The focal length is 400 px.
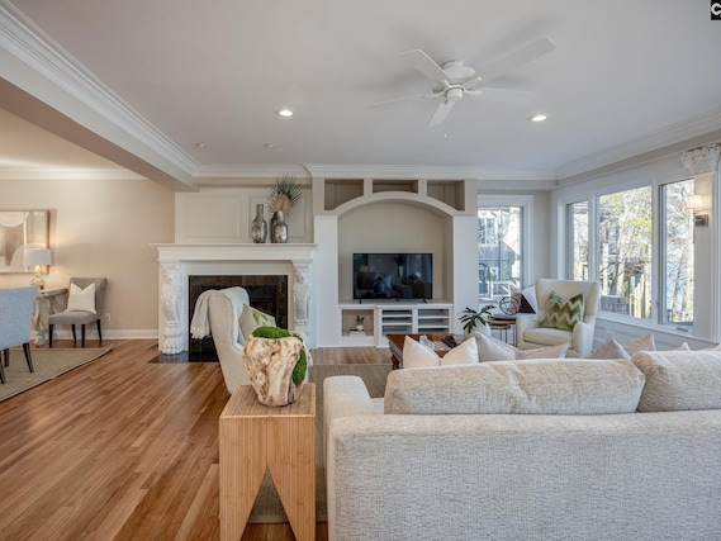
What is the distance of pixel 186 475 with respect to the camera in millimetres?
2215

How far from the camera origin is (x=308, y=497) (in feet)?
5.19

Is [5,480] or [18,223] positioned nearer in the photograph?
[5,480]

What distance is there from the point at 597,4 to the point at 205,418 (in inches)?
140

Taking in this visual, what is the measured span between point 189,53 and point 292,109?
1042mm

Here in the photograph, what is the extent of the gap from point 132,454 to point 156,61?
2496 millimetres

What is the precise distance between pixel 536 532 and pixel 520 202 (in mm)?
5683

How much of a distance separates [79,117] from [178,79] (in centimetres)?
76

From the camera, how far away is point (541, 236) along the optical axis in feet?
20.7

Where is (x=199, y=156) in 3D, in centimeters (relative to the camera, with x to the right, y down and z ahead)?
(-198, -140, 482)

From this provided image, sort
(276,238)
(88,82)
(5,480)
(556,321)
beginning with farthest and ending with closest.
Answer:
1. (276,238)
2. (556,321)
3. (88,82)
4. (5,480)

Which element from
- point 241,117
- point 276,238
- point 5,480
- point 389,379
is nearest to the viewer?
point 389,379

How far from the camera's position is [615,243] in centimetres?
523

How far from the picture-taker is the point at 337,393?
1.75 meters

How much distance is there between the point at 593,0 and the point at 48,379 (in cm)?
519

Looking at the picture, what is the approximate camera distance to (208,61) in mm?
2520

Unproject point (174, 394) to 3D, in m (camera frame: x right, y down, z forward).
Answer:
(-1.69, 1.12, 3.54)

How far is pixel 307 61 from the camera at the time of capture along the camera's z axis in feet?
8.41

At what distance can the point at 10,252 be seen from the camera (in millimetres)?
5585

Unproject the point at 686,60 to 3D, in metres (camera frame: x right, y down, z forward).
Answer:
(2.09, -1.35, 2.67)

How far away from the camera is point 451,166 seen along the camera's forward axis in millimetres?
5561

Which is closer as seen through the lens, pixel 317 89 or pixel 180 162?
pixel 317 89

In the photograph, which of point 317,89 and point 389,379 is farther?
point 317,89
